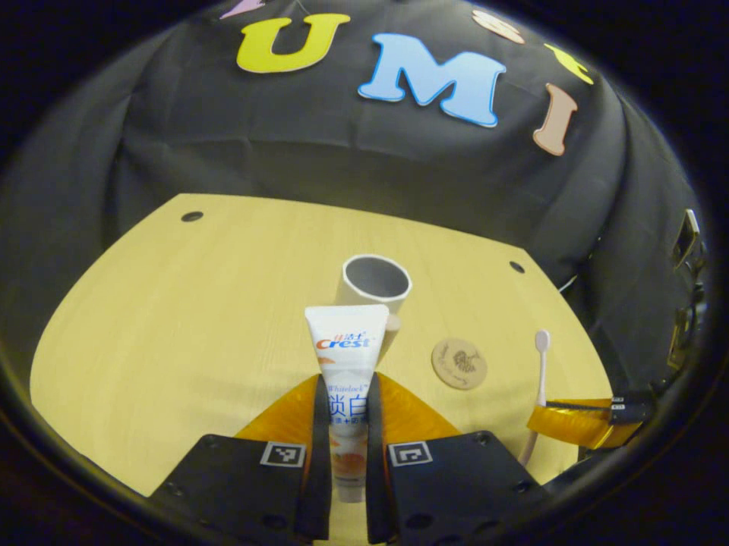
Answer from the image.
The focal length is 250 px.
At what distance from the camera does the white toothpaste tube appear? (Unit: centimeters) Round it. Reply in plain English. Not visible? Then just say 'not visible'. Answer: The white toothpaste tube is at a depth of 11 centimeters.
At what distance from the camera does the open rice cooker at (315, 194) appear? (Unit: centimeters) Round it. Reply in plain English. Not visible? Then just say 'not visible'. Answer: not visible
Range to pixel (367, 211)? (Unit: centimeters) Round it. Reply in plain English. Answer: Pixel (367, 211) sits 70 centimeters from the camera.
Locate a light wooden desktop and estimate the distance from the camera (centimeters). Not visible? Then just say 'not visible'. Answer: (180, 319), 26 centimeters
